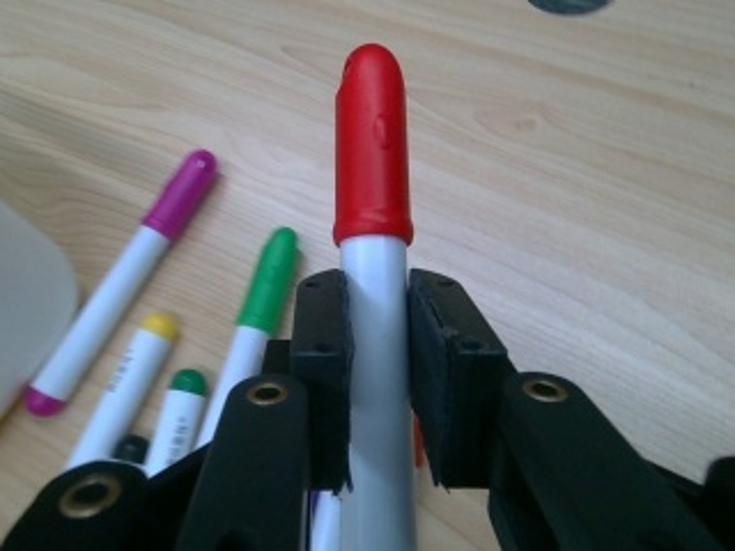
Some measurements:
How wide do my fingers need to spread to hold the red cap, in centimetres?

1.6 centimeters

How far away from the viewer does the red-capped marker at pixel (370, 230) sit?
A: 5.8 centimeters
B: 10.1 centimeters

B

